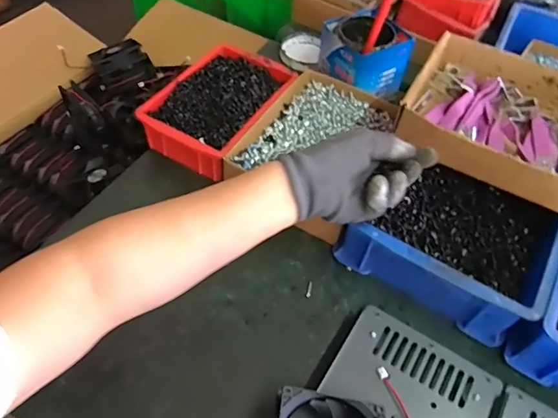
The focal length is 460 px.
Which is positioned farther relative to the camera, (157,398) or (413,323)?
(413,323)

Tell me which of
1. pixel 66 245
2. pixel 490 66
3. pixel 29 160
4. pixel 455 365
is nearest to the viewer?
pixel 66 245

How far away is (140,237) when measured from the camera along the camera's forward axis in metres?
0.36

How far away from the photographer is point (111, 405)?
416 millimetres

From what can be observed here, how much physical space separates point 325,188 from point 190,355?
0.688 feet

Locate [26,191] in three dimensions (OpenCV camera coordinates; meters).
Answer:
(-0.386, -0.027, 0.699)

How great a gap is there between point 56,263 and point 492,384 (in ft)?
1.33

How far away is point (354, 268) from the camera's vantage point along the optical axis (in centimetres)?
51.3

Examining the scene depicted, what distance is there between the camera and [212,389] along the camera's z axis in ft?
1.40

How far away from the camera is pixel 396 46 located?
627mm

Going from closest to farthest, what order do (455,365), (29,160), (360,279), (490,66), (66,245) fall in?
(66,245)
(455,365)
(360,279)
(490,66)
(29,160)

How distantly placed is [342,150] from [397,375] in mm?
223

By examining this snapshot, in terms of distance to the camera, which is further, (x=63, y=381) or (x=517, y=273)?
(x=517, y=273)

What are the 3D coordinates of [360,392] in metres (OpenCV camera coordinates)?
(0.076, 0.172, 0.425)

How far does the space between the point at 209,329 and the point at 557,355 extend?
0.33 metres

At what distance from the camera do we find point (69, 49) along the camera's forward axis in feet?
2.90

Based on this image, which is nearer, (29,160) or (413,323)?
(413,323)

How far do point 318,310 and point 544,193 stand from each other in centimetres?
26.7

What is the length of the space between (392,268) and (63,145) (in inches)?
23.08

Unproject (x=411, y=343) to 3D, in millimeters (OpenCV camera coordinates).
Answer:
(134, 137, 461)

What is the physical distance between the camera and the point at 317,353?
0.45m

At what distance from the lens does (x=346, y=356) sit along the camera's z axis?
0.45 metres

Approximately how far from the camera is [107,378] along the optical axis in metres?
0.43
